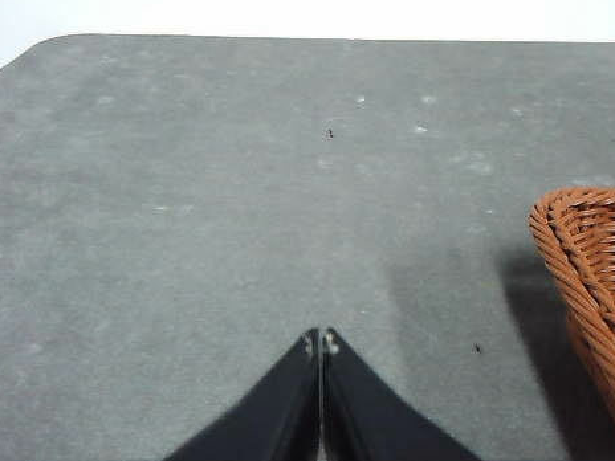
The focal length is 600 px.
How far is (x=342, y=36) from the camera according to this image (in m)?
0.737

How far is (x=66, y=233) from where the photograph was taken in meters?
0.378

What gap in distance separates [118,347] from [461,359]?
16.7 cm

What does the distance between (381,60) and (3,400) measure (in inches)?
20.81

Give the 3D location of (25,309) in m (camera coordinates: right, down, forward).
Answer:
(-0.147, 0.041, 0.320)

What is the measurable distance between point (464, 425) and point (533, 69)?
19.80 inches

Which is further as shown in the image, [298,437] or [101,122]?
[101,122]

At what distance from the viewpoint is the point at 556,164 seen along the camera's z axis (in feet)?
1.519

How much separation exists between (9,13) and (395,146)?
1.711 feet

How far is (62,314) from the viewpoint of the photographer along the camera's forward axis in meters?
0.316

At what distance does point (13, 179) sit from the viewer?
17.12 inches

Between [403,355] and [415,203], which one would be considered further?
[415,203]

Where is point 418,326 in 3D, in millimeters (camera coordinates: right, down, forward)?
(57, 50, 310)

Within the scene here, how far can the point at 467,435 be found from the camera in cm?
25.4

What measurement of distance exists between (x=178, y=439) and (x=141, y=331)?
0.234 ft

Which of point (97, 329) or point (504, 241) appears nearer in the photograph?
point (97, 329)

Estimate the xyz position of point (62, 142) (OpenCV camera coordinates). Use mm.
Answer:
(-195, -70, 486)

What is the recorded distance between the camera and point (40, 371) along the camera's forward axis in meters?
0.283

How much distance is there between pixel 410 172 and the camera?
1.478 ft

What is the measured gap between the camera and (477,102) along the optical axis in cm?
56.8

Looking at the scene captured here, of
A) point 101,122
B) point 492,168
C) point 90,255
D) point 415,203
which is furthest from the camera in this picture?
point 101,122

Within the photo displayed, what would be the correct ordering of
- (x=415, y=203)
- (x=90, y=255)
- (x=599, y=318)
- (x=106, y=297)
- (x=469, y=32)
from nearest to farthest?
(x=599, y=318)
(x=106, y=297)
(x=90, y=255)
(x=415, y=203)
(x=469, y=32)

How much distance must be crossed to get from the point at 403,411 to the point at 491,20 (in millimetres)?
723
